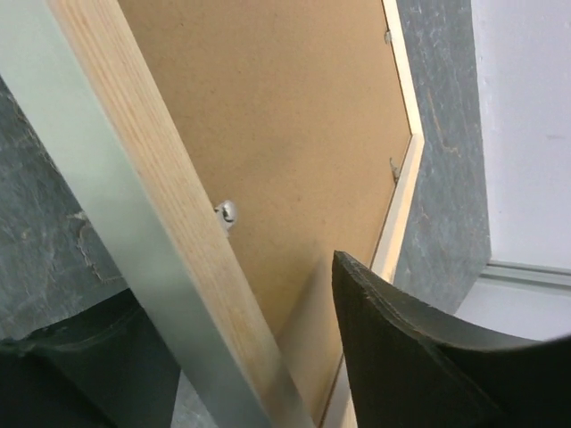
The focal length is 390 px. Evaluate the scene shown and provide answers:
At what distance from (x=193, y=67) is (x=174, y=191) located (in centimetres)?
4.8

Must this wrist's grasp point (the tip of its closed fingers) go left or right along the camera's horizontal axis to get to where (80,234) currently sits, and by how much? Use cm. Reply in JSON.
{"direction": "left", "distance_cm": 8.3}

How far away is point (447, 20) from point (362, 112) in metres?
0.32

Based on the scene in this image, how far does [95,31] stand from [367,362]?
9.9 cm

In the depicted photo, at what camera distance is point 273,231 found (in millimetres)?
134

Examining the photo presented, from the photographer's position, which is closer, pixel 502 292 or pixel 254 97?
pixel 254 97

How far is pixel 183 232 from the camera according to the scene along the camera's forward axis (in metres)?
0.07

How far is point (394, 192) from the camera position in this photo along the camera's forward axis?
0.26 meters

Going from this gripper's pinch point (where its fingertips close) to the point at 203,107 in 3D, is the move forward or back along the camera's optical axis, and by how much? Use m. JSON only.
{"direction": "back", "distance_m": 0.041}

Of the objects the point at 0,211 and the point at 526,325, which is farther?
the point at 526,325

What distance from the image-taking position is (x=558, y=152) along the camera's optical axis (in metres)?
0.54

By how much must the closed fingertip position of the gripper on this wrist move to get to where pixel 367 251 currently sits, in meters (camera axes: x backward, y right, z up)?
(-0.063, 0.053, -0.002)

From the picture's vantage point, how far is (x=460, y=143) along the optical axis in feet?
1.66

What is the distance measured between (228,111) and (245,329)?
65 mm

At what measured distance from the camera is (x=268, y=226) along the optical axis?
13.1 cm

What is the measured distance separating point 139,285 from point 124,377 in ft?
0.06

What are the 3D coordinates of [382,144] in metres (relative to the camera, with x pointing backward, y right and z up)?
(-0.254, 0.063, 0.046)

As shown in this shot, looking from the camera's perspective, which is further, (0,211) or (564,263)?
(564,263)

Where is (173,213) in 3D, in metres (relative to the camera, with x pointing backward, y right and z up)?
(-0.073, -0.022, 0.000)

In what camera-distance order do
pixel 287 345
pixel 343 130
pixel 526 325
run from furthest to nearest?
pixel 526 325
pixel 343 130
pixel 287 345

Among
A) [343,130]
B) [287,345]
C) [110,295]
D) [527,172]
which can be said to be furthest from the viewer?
[527,172]

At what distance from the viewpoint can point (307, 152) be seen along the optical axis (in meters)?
0.16

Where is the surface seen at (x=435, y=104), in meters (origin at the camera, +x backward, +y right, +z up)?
(-0.446, 0.170, 0.124)

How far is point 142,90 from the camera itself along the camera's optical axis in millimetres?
69

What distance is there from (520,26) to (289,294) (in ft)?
1.81

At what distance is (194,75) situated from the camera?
105 millimetres

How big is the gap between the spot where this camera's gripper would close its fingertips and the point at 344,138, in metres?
0.09
